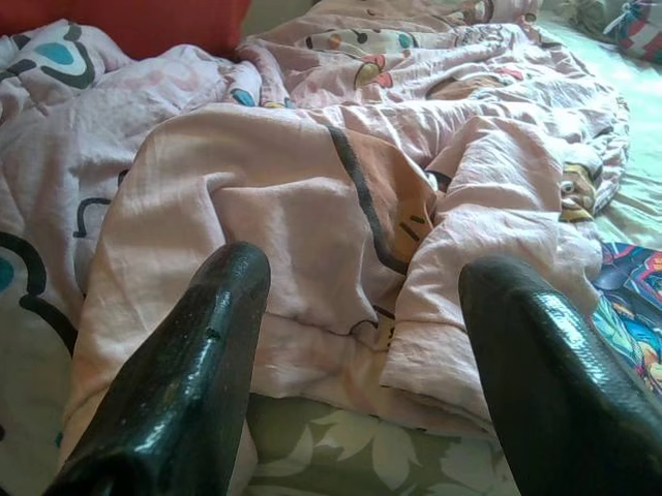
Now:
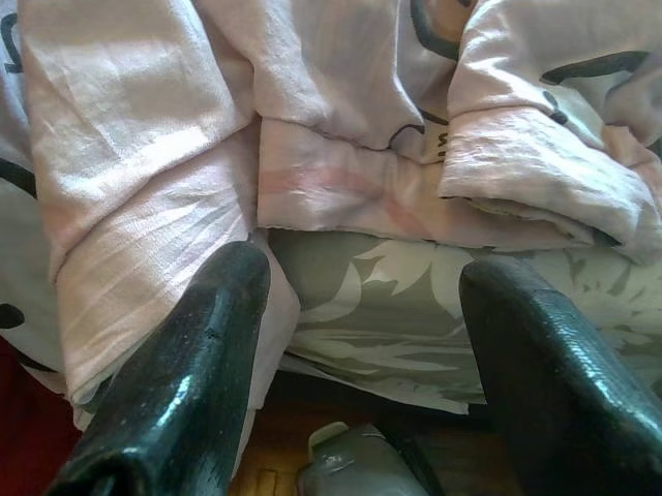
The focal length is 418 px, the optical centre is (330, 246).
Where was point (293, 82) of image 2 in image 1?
[282, 287]
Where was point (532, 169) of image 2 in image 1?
[448, 375]
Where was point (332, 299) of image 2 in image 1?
[287, 456]
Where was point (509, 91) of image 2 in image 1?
[437, 311]
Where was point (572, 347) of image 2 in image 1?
on the gripper
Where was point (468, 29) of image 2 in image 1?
[413, 260]
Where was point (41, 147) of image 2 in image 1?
[91, 315]
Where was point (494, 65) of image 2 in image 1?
[429, 291]
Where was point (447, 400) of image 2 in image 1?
out of view
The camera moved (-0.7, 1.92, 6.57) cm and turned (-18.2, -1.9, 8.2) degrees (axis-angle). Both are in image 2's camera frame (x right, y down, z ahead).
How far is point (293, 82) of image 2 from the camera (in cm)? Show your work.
Match in image 1: (282, 287)
Lens distortion: small
Corrected for the turn = (282, 287) rotated by (18.2, 1.9, -8.2) degrees = (292, 159)
Shift in y = 159 - 82 = 77 px
Pixels from centre = 159 - 246 = -87 px
Depth = (focal length * move down - pixels from centre * move ahead) / shift = (418 * 1.92 - (-87) * 6.57) / 77 = (802.56 - (-571.59)) / 77 = 1374.15 / 77 = 17.8 cm
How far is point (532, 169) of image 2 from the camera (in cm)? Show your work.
Match in image 1: (448, 375)
Lens distortion: small
Corrected for the turn = (448, 375) rotated by (18.2, 1.9, -8.2) degrees = (466, 221)
Shift in x = 466 - 532 = -66 px
Pixels from centre = 466 - 330 = 136 px
Depth = (focal length * move right - pixels from centre * move ahead) / shift = (418 * (-0.7) - 136 * 6.57) / (-66) = (-292.6 - 893.52) / (-66) = -1186.12 / (-66) = 18.0 cm
